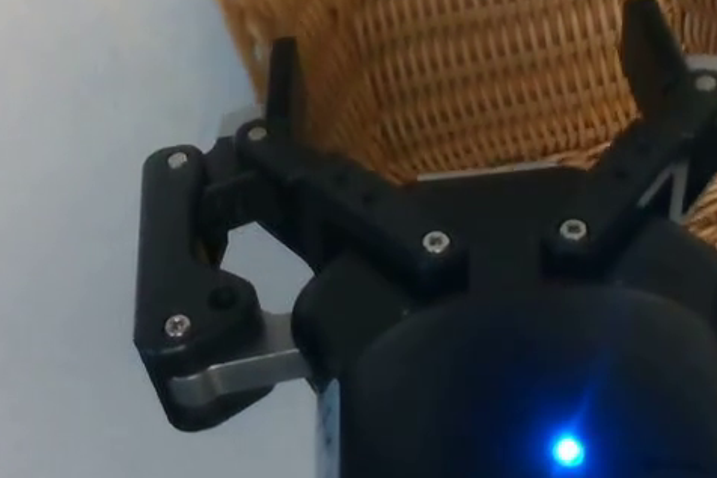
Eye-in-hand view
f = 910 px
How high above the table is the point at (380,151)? 17 millimeters
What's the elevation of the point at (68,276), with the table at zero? 0 millimeters
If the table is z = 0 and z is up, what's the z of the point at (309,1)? 28 millimeters
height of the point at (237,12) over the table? 59 millimeters
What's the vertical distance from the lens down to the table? 341 millimeters
